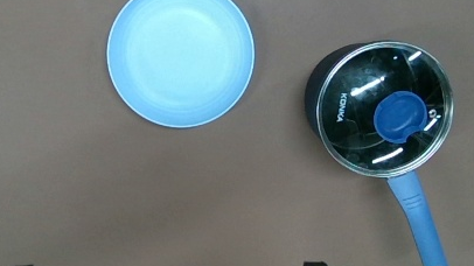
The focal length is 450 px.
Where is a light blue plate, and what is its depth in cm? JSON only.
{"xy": [180, 48], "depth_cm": 63.0}
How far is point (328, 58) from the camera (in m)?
0.613
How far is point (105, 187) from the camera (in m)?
0.665
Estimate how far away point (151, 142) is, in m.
0.655
